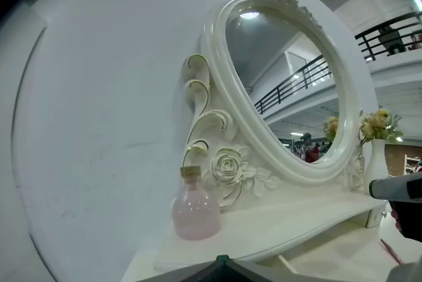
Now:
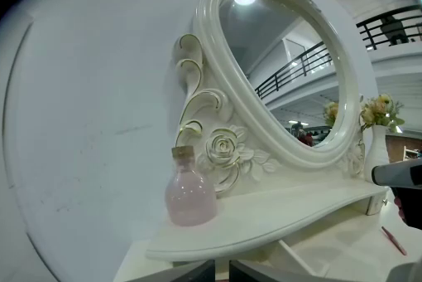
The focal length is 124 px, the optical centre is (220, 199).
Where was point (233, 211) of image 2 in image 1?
[236, 227]
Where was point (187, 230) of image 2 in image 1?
[192, 244]
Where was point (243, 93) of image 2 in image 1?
[247, 114]
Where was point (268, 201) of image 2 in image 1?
[269, 217]
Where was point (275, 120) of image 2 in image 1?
[277, 139]
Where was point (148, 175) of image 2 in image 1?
[155, 188]
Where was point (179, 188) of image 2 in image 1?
[186, 205]
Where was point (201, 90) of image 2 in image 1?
[208, 111]
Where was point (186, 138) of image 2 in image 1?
[193, 156]
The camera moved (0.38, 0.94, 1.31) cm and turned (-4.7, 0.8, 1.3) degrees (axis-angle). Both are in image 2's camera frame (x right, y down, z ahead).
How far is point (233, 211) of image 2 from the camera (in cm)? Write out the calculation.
In image 1: (236, 227)
Lens distortion: small
With the camera's turn undone = (236, 227) rotated by (4.7, -0.8, -1.3) degrees = (235, 216)
Parallax in y = 216 − 211 = 5 px, too small to triangulate
Depth by eye ≈ 19.5 cm
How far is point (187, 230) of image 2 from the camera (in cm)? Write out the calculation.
In image 1: (192, 244)
Lens distortion: small
With the camera's turn undone = (192, 244) rotated by (4.7, -0.8, -1.3) degrees = (192, 234)
Parallax in x = 192 − 187 = 5 px, too small to triangulate
Depth by eye ≈ 15.7 cm
